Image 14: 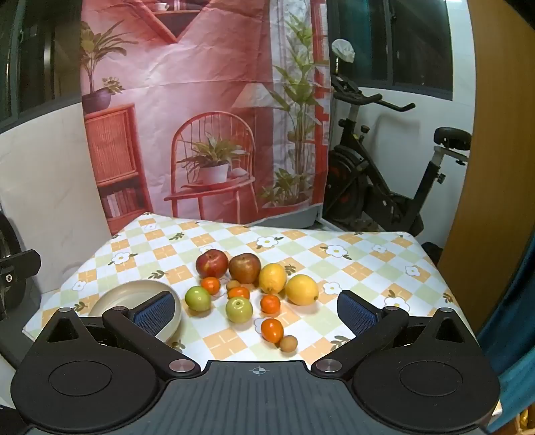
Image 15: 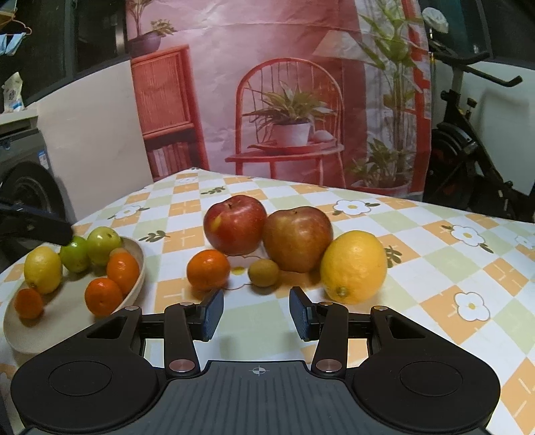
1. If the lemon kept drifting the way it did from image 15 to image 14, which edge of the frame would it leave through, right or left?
Left.
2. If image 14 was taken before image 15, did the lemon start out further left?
Yes.
